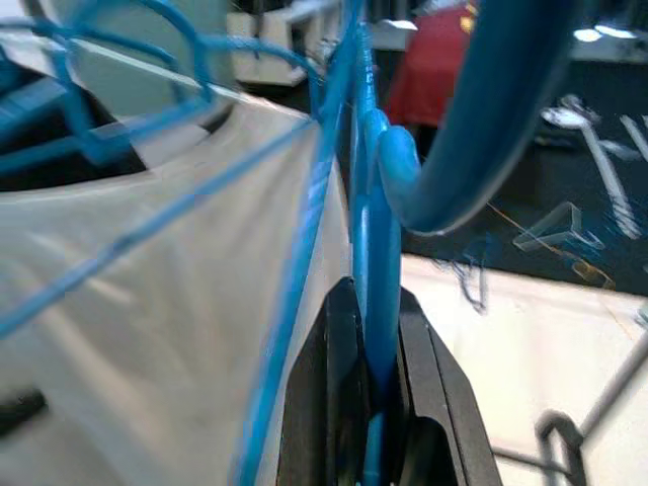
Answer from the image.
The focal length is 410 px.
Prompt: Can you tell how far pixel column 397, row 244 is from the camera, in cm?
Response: 7.1 cm.

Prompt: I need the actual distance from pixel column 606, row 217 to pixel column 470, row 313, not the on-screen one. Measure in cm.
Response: 57.1 cm.

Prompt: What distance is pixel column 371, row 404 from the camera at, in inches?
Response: 2.8 in.

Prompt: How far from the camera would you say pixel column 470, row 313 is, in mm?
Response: 1007 mm.

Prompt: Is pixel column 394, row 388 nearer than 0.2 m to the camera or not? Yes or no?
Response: Yes.

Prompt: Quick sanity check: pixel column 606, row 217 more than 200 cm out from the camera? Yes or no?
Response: No.

